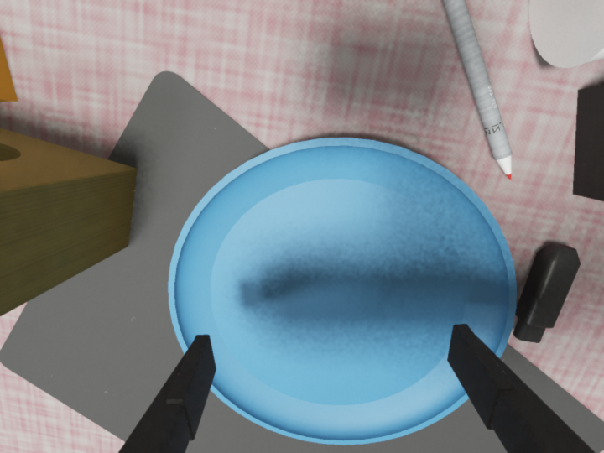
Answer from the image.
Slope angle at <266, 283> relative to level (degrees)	0°
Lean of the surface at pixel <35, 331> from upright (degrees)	90°
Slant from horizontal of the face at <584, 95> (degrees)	90°
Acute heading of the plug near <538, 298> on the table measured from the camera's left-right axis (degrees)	83°
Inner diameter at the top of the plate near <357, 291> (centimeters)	16.7 cm
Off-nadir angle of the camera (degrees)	17°
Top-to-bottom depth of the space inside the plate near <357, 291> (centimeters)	1.0 cm
